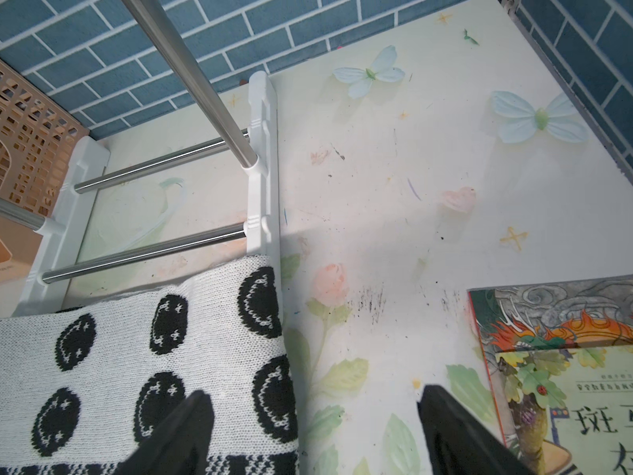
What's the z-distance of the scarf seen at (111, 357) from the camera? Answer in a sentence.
The depth of the scarf seen at (111, 357) is 0.301 m.
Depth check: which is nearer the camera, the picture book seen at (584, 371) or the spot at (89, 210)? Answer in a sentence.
Of the picture book seen at (584, 371) and the spot at (89, 210), the camera is closer to the picture book seen at (584, 371).
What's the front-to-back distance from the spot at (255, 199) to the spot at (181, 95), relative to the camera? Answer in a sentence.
Seen from the camera, the spot at (181, 95) lies further off than the spot at (255, 199) by about 0.232 m.
